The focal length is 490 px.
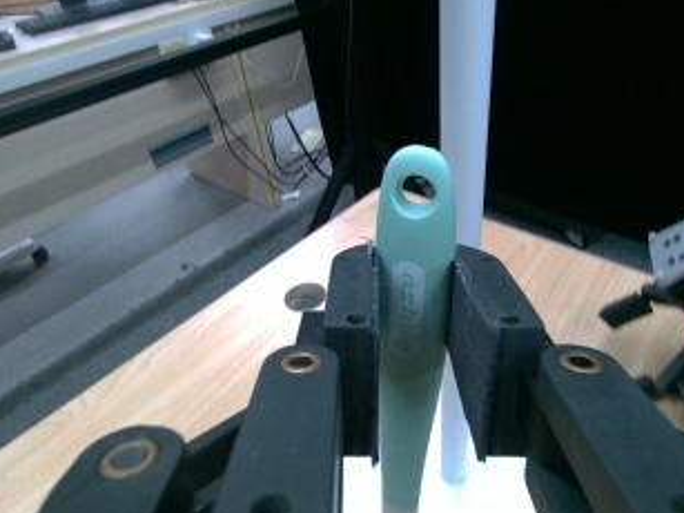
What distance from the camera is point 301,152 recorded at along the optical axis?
208.8 cm

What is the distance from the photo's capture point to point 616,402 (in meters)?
0.059

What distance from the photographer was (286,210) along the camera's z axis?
6.120ft

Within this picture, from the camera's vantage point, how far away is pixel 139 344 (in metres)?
1.400

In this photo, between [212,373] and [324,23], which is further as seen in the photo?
[324,23]

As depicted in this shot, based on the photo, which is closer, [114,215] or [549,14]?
[549,14]

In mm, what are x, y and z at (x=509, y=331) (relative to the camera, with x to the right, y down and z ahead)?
(26, 11, 73)

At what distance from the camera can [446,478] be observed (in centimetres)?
36.3

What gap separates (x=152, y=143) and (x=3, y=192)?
15.97 inches

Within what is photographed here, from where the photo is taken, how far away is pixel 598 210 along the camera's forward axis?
1.366 meters

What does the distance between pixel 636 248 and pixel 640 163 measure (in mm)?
317

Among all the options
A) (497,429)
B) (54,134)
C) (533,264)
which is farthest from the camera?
(54,134)

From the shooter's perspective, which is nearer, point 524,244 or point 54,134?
point 524,244

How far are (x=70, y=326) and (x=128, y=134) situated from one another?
0.603 meters

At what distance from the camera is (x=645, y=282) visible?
1.680 ft

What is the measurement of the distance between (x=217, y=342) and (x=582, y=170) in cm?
118.2

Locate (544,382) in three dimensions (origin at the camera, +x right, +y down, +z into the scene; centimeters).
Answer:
(2.8, 1.8, 6.6)

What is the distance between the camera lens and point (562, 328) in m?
0.478

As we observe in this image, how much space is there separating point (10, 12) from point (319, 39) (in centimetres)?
94.5

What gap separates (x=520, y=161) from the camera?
1.443 m

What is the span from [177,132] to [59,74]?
366mm

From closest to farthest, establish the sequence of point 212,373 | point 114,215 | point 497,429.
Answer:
point 497,429, point 212,373, point 114,215

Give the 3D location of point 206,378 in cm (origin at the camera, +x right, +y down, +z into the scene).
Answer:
(-13.6, 12.2, 49.1)
